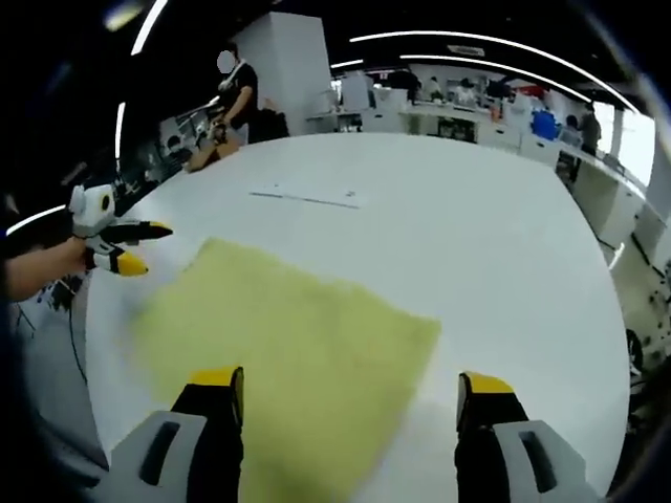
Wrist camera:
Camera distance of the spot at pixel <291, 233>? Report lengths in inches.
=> 12.6in.
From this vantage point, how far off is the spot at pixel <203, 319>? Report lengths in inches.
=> 8.3in.
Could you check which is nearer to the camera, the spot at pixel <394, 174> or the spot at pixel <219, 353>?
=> The spot at pixel <219, 353>.
